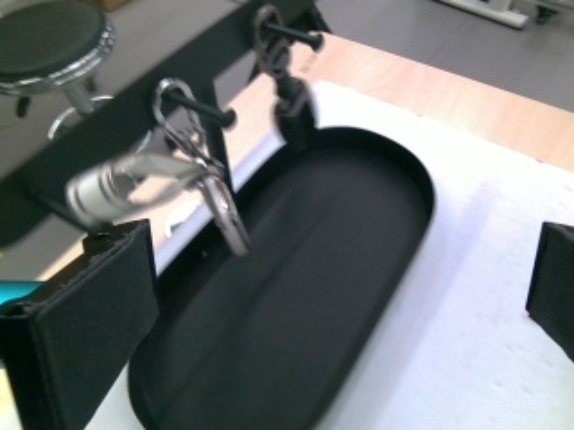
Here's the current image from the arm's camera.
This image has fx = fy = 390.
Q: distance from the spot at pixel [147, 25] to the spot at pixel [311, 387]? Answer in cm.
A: Roughly 194.3 cm.
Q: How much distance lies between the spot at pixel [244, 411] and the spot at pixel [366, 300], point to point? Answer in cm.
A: Around 11.9 cm.
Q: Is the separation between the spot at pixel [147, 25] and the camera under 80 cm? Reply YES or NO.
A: NO
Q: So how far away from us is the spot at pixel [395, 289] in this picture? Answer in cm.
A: I'd say 29.1 cm.
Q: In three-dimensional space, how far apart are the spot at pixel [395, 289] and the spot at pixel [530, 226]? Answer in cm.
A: It comes to 14.6 cm.
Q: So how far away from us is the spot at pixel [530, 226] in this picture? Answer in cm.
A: I'd say 33.2 cm.
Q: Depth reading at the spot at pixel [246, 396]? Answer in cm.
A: I'd estimate 26.7 cm.
